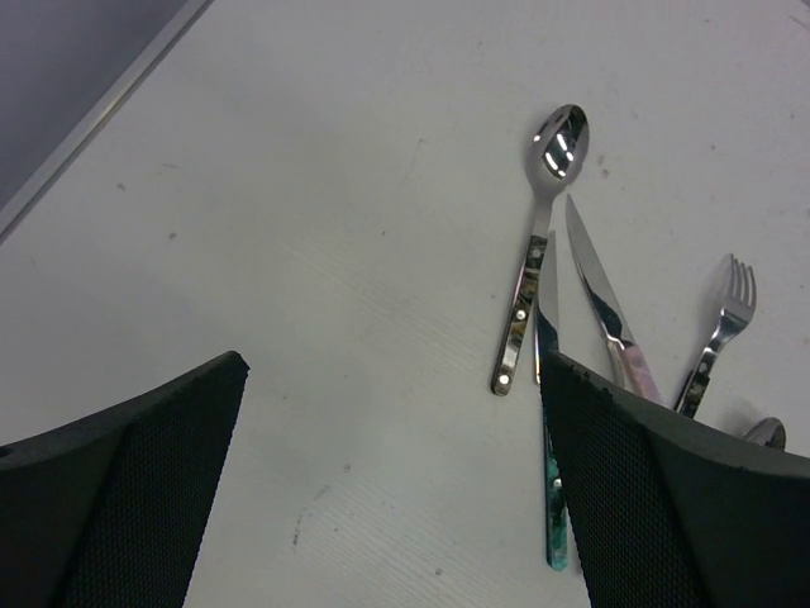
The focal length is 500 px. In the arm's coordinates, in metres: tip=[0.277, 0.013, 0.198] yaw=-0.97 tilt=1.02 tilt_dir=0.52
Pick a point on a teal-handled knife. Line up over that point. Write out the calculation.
Teal-handled knife: at (547, 303)
Going straight down, the gripper lands at: (360, 391)
Offset right in the picture ≈ 0.132 m
Offset up in the picture ≈ 0.062 m
Picture right, in the arm's axes = (cos(yaw), sin(yaw)) = (cos(-0.97), sin(-0.97)) = (0.565, -0.825)
Picture up, in the arm's axes = (-sin(yaw), cos(yaw)) = (0.825, 0.565)
Move = offset right × picture right + offset up × picture up = 0.132 × (0.565, -0.825) + 0.062 × (0.825, 0.565) = (0.126, -0.074) m
Target = tip + move = (0.277, 0.013) + (0.126, -0.074) = (0.403, -0.061) m
Distance to move = √(0.126² + (-0.074)²) = 0.146 m
Lined up before moving (within 0.02 m)? 0.146 ≥ 0.02, so no
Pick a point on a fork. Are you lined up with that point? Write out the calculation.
Fork: at (738, 307)
Going straight down, the gripper lands at: (360, 391)
Offset right in the picture ≈ 0.273 m
Offset up in the picture ≈ 0.060 m
Picture right, in the arm's axes = (cos(yaw), sin(yaw)) = (cos(-0.97), sin(-0.97)) = (0.565, -0.825)
Picture up, in the arm's axes = (-sin(yaw), cos(yaw)) = (0.825, 0.565)
Move = offset right × picture right + offset up × picture up = 0.273 × (0.565, -0.825) + 0.060 × (0.825, 0.565) = (0.204, -0.191) m
Target = tip + move = (0.277, 0.013) + (0.204, -0.191) = (0.481, -0.178) m
Distance to move = √(0.204² + (-0.191)²) = 0.279 m
Lined up (within 0.02 m)? 0.279 ≥ 0.02, so no
